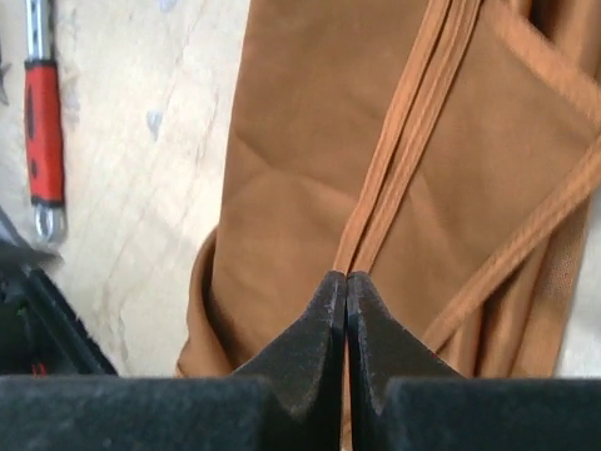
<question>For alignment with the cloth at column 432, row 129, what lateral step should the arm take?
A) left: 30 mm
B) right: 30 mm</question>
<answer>B) right: 30 mm</answer>
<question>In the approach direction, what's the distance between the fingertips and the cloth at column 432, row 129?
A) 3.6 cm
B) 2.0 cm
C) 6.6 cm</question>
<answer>C) 6.6 cm</answer>
